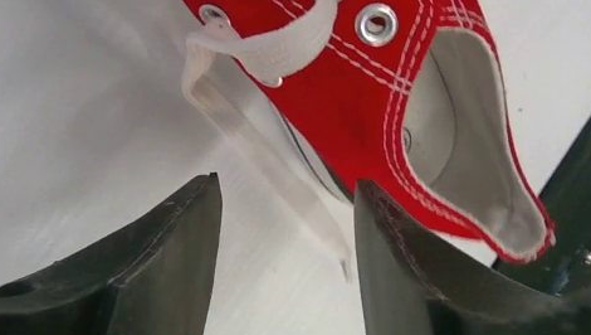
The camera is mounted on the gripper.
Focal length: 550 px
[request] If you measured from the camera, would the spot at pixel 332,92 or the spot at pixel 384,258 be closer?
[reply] the spot at pixel 384,258
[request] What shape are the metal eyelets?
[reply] The metal eyelets are round rings.
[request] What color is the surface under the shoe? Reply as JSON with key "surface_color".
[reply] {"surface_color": "white"}
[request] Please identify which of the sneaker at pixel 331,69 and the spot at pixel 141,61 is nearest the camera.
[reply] the sneaker at pixel 331,69
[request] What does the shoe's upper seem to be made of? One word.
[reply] Canvas
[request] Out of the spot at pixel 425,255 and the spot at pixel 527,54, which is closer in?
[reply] the spot at pixel 425,255
